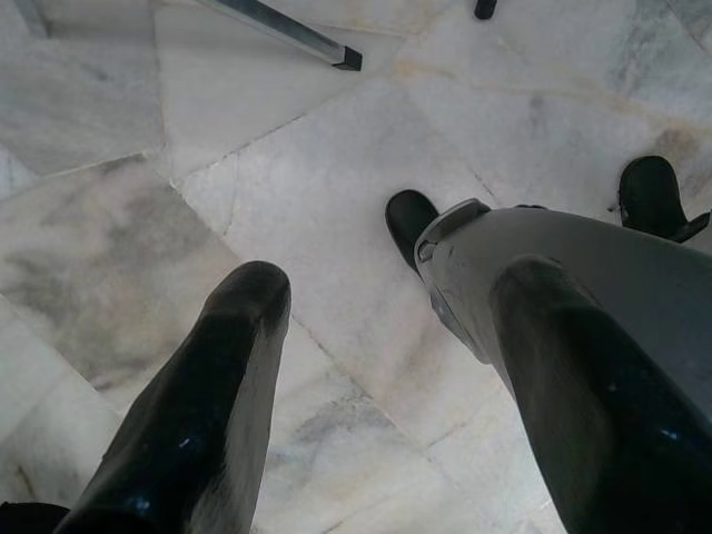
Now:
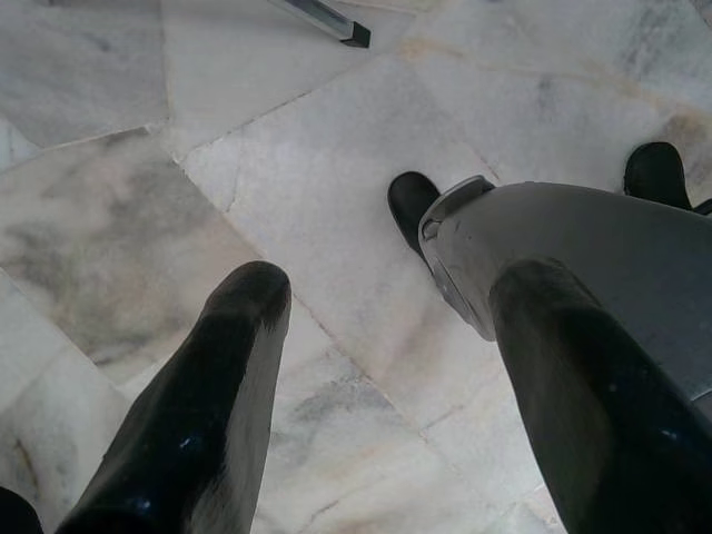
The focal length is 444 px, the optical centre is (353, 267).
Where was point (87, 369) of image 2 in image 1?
[88, 394]
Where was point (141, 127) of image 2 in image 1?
[138, 153]
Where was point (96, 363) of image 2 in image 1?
[96, 388]
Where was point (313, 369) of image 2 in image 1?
[313, 390]
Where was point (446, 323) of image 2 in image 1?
[445, 341]
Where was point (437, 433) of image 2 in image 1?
[440, 451]
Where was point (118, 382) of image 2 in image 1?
[119, 406]
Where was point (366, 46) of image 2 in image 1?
[358, 69]
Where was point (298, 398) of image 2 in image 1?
[299, 419]
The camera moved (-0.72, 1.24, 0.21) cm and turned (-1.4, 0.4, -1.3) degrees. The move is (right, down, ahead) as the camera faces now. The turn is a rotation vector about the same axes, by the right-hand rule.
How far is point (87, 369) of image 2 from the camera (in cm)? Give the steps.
Same point in image 1: (88, 394)
Lens distortion: small
Without the rotation = (88, 394) rotated by (1.4, -0.4, 1.3) degrees = (83, 377)
Shift in y = 377 - 369 = 8 px, too small to triangulate
Depth by eye: about 63.7 cm
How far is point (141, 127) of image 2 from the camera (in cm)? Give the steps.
Same point in image 1: (138, 153)
Lens distortion: small
Without the rotation = (138, 153) rotated by (1.4, -0.4, 1.3) degrees = (135, 136)
Shift in y = 136 - 127 = 9 px, too small to triangulate
Depth by eye: about 57.5 cm
